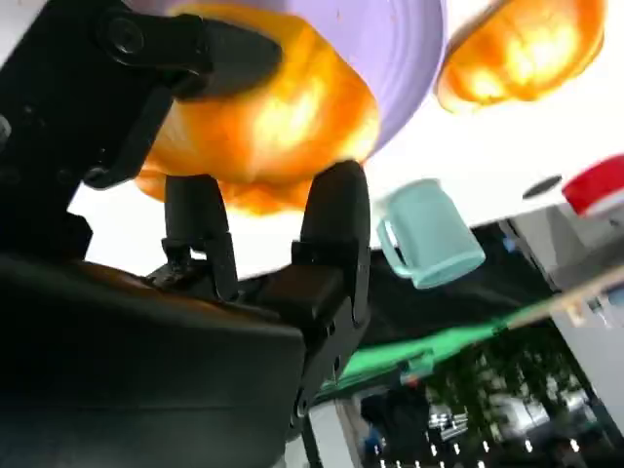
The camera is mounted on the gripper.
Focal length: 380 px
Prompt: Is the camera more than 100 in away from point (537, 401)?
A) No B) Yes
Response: B)

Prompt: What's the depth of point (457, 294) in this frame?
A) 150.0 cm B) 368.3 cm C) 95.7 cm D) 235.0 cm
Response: C)

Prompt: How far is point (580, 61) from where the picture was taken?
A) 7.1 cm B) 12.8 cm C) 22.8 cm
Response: C)

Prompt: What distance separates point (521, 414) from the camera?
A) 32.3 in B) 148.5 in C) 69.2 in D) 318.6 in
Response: B)

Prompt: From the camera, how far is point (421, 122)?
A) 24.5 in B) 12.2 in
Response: B)

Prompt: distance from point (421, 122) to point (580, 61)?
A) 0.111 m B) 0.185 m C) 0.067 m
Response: A)

